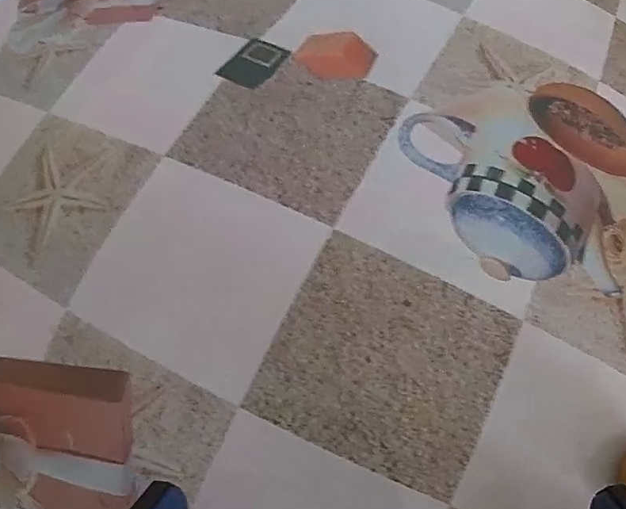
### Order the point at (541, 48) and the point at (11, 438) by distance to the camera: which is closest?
point at (11, 438)

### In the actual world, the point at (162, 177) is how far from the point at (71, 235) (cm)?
3.7

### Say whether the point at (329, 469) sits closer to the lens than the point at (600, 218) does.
yes

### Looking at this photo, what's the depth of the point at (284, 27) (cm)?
18.8

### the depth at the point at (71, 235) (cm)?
15.4

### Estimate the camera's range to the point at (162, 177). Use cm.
16.1

